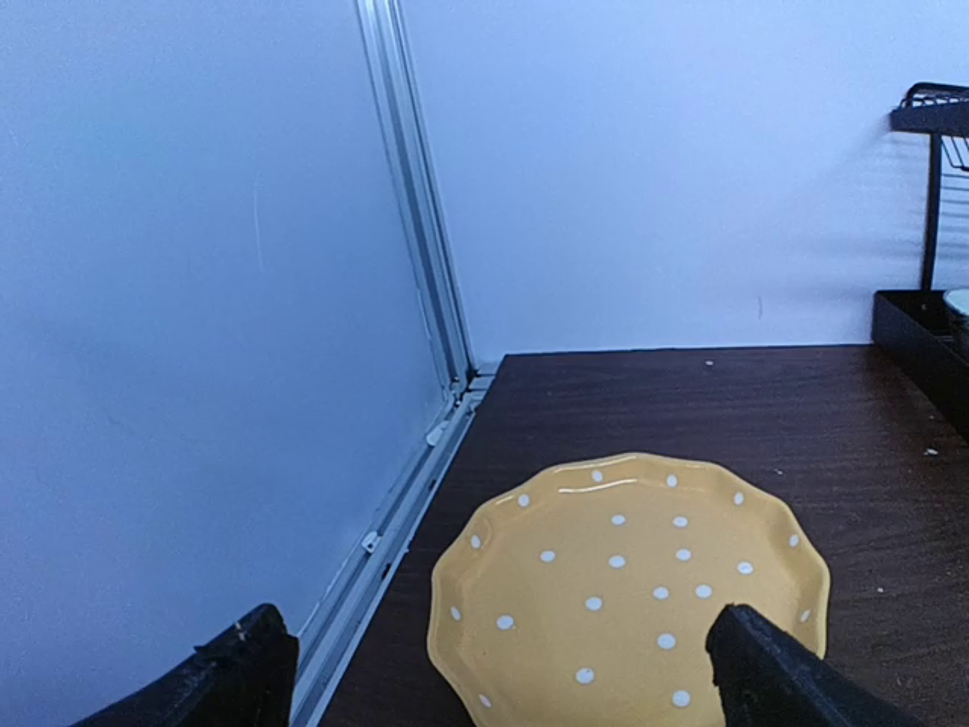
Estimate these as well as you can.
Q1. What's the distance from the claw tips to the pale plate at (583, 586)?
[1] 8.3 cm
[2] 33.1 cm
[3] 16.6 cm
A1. 3

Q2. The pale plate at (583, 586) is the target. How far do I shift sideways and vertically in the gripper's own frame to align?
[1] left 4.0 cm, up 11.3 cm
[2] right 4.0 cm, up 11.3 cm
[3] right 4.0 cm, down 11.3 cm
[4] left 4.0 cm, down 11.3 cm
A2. 3

